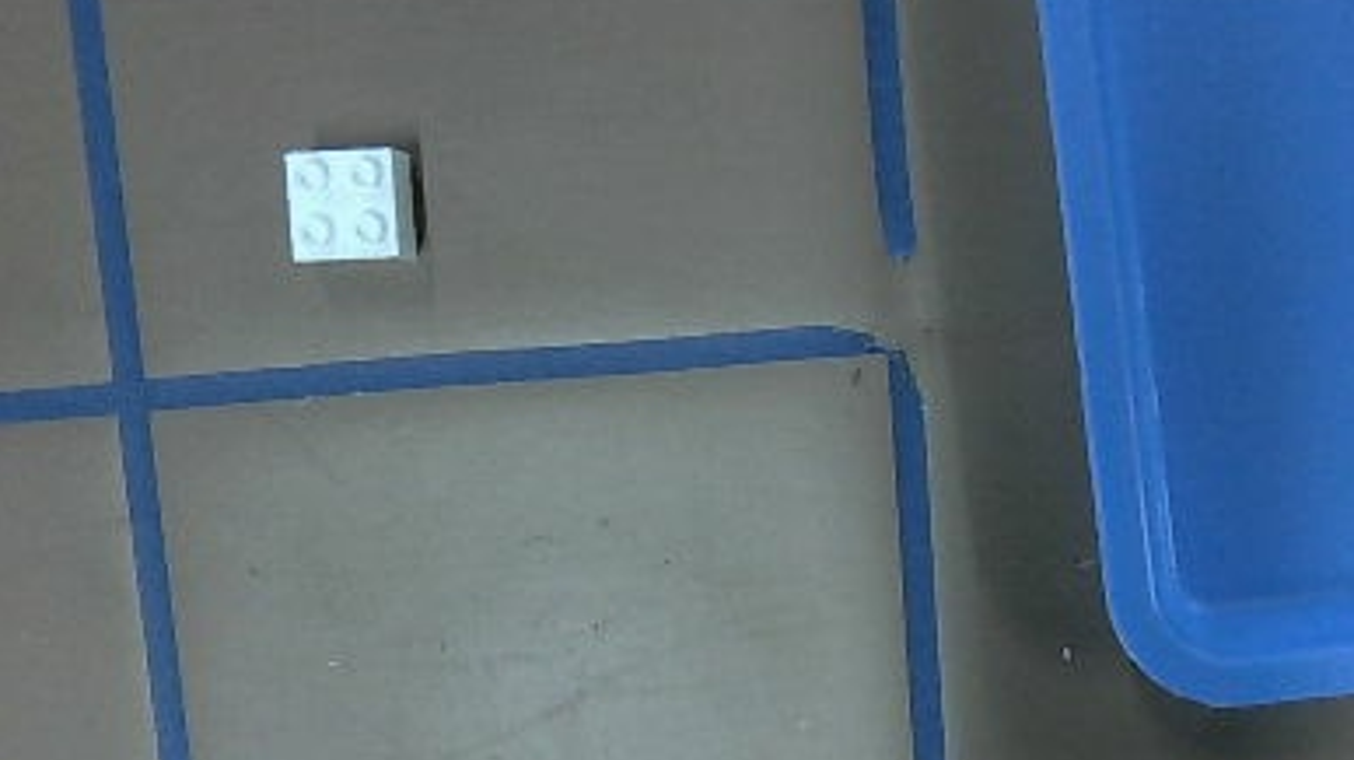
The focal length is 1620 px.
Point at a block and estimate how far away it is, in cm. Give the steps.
Position in the image: (348, 197)
Edge pixels: (288, 209), (410, 200)
Size in pixels = √((410 − 288)² + (209 − 200)²) = 122 px
Real size ≈ 3.7 cm
Distance = focal length × real size / size in pixels = 1620 × 3.7 / 122 = 49.1 cm
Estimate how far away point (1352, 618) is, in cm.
49.3
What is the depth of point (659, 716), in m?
0.513
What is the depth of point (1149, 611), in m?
0.472
